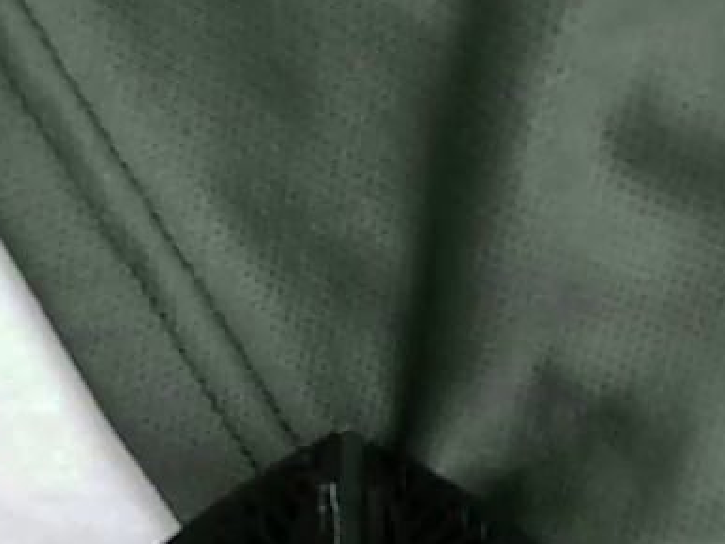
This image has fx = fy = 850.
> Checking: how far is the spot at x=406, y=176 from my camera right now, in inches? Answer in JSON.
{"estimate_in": 4.6}
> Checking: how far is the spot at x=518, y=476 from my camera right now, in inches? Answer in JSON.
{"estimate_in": 4.7}
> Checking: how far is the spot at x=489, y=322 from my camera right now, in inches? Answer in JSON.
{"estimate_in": 4.5}
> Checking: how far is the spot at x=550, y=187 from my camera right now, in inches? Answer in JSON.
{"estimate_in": 4.4}
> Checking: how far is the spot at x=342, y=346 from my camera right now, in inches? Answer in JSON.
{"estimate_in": 4.8}
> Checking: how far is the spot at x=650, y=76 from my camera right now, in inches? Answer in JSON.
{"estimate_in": 4.4}
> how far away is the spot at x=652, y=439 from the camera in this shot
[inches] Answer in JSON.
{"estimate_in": 4.5}
